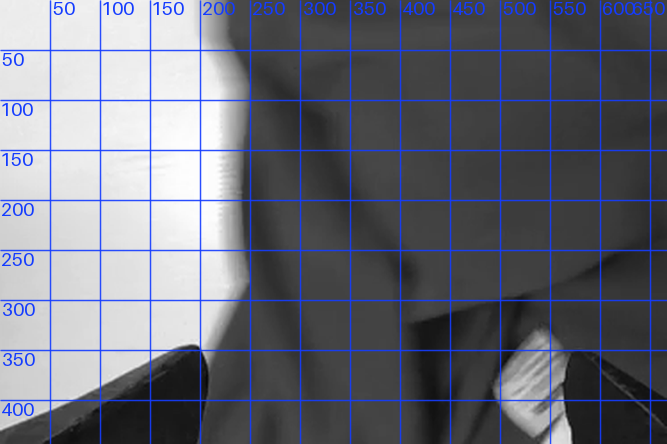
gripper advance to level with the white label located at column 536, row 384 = 0.06 meters
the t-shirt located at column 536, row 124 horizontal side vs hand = right
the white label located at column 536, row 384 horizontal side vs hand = right
